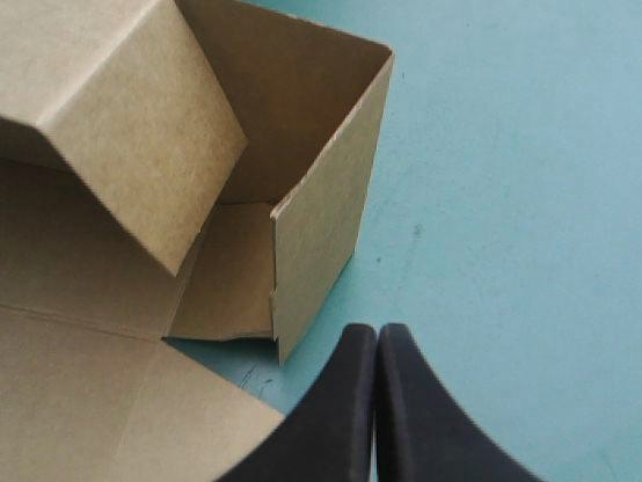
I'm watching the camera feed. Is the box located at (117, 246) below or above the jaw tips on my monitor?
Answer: The box located at (117, 246) appears above the jaw tips in the image.
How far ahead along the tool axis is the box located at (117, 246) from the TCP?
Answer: 25.3cm forward.
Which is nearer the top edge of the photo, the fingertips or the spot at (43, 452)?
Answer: The fingertips are nearer the top of the photo than the spot at (43, 452).
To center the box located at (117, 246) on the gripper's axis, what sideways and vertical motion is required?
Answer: It's 17.2cm to the left and 8.5cm down in the gripper's frame.
